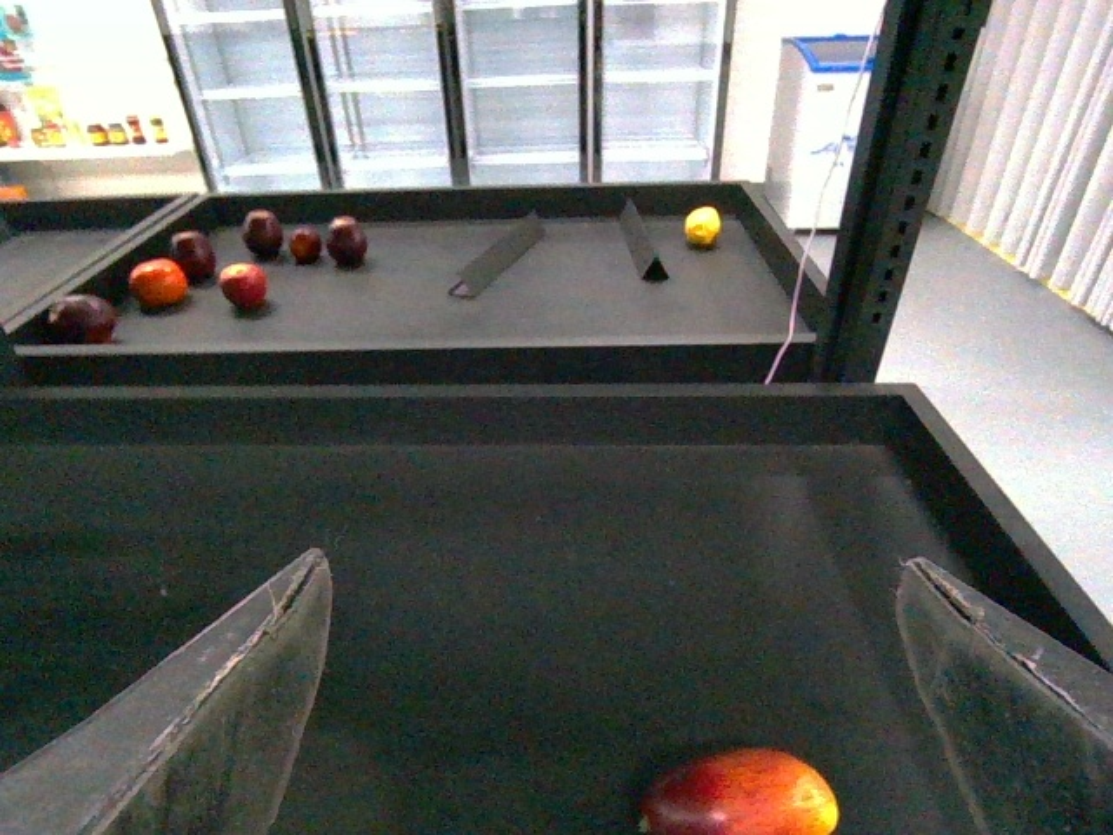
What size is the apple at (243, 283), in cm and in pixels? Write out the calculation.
True size ≈ 7.4 cm
Edge pixels: (243, 263), (243, 310)
Apparent size = 310 - 263 = 47 px
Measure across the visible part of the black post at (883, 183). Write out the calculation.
True size ≈ 7.5 cm
Edge pixels: (851, 173), (928, 197)
Apparent size = sqrt((928 - 851)^2 + (197 - 173)^2) = 81 px
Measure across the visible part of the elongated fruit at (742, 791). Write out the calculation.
True size ≈ 11.2 cm
Edge pixels: (651, 791), (832, 791)
Apparent size = 832 - 651 = 181 px
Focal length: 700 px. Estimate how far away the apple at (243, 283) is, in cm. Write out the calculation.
Depth = focal length * true size / apparent size = 700 * 7.4 / 47 = 110.2 cm
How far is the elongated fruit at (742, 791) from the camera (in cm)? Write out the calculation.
Depth = focal length * true size / apparent size = 700 * 11.2 / 181 = 43.3 cm
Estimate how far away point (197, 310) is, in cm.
110.8
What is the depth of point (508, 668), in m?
0.553
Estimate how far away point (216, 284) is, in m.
1.193
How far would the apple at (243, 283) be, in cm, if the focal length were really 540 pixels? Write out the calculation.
Depth = focal length * true size / apparent size = 540 * 7.4 / 47 = 85.0 cm
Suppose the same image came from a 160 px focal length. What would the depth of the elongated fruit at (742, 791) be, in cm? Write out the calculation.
Depth = focal length * true size / apparent size = 160 * 11.2 / 181 = 9.9 cm
